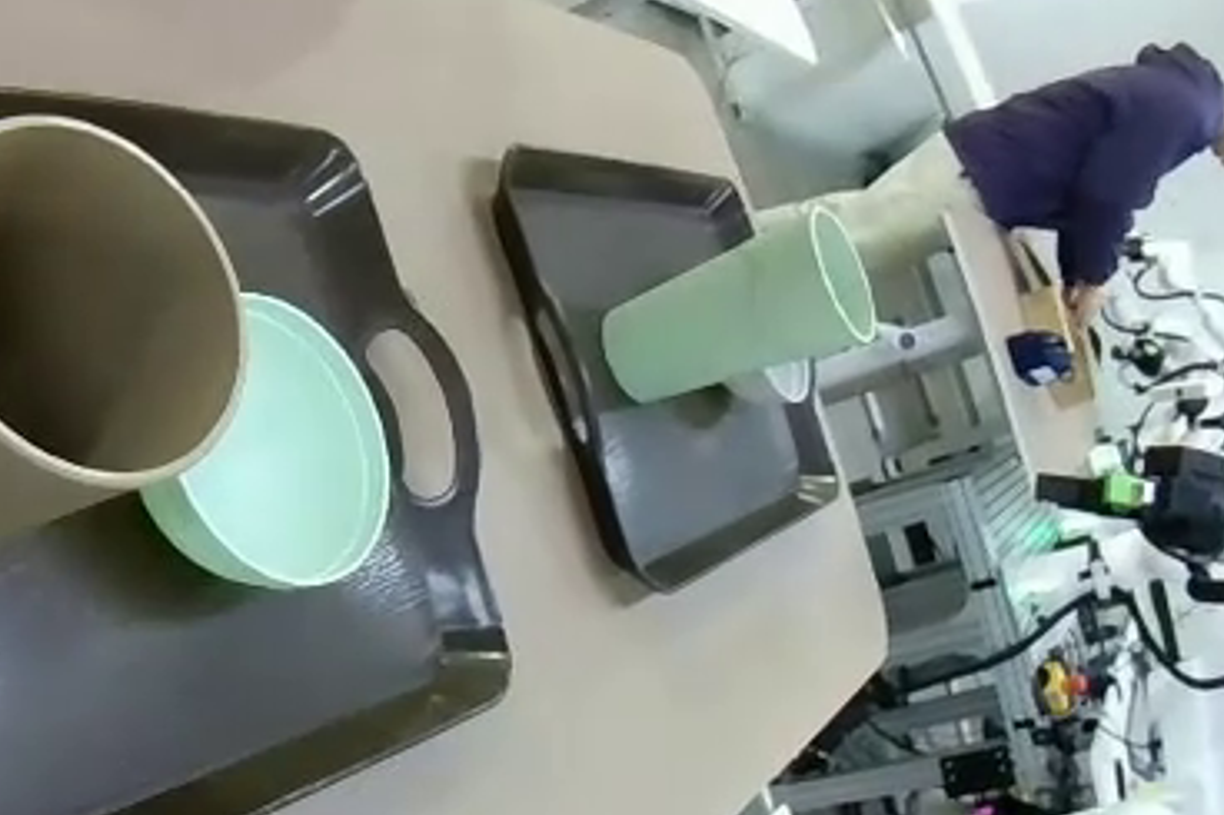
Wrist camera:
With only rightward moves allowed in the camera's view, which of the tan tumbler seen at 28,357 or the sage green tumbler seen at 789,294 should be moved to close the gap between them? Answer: the tan tumbler
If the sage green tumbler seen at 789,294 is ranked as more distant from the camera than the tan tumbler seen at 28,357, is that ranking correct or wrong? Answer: correct
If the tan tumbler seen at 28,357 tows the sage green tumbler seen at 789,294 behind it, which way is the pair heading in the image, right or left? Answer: left
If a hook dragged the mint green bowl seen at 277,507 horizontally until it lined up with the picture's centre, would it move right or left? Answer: right
